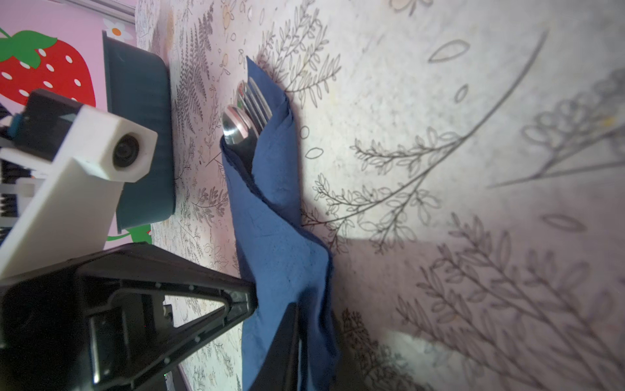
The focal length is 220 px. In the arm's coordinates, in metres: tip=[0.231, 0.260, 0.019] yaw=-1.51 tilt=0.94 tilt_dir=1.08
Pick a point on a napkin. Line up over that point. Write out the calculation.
Napkin: pixel (285, 258)
Where the gripper would land: (306, 316)
Offset right in the picture ~ -0.015 m
Offset up in the picture ~ 0.020 m
Picture right, in the arm's axes = (cos(yaw), sin(yaw)) = (cos(-1.51), sin(-1.51)) = (0.061, -0.998)
Picture up, in the arm's axes = (-sin(yaw), cos(yaw)) = (0.998, 0.061)
Move = offset right * picture right + offset up * picture up = -0.015 * (0.061, -0.998) + 0.020 * (0.998, 0.061) = (0.019, 0.016) m
Target = tip + move = (0.231, 0.260) + (0.019, 0.016) = (0.250, 0.276) m
Length of the move = sqrt(0.019**2 + 0.016**2) = 0.025 m
Already lined up (within 0.02 m)? 0.025 >= 0.02, so no
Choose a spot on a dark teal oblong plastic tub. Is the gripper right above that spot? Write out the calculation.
Dark teal oblong plastic tub: pixel (135, 69)
Where the gripper would land: (306, 316)
Offset right in the picture ~ -0.278 m
Offset up in the picture ~ 0.185 m
Picture right, in the arm's axes = (cos(yaw), sin(yaw)) = (cos(-1.51), sin(-1.51)) = (0.061, -0.998)
Picture up, in the arm's axes = (-sin(yaw), cos(yaw)) = (0.998, 0.061)
Move = offset right * picture right + offset up * picture up = -0.278 * (0.061, -0.998) + 0.185 * (0.998, 0.061) = (0.168, 0.289) m
Target = tip + move = (0.231, 0.260) + (0.168, 0.289) = (0.399, 0.549) m
Length of the move = sqrt(0.168**2 + 0.289**2) = 0.334 m
Lined up (within 0.02 m)? 0.334 >= 0.02, so no
